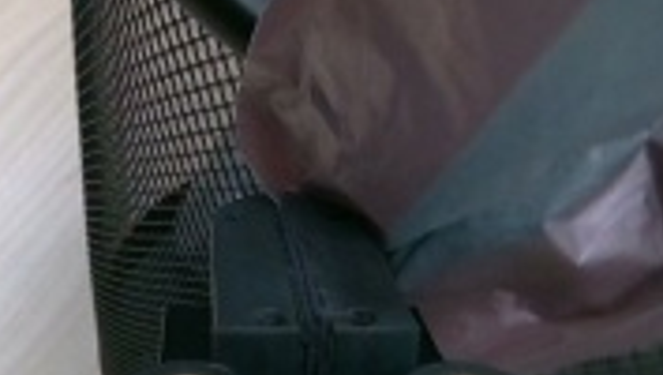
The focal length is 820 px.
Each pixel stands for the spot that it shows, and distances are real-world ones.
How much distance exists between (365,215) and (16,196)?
0.974 feet

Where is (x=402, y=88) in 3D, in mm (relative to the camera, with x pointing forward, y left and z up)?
(107, -9, 13)

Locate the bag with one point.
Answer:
(619,58)

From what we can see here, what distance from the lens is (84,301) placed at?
351mm

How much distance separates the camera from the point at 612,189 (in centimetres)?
12.9

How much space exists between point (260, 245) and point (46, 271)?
27.9 centimetres

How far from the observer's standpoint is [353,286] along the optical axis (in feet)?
0.300

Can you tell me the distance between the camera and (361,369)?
3.29 inches

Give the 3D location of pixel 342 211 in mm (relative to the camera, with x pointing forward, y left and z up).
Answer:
(122, -1, -4)

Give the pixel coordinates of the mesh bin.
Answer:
[159,133]

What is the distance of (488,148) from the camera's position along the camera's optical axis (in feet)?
0.403

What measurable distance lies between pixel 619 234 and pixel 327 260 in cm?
5.4

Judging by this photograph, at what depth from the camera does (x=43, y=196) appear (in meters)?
0.376

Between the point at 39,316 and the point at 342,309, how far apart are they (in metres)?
0.289

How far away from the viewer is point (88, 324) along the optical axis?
345 mm

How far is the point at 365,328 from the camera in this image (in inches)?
3.28
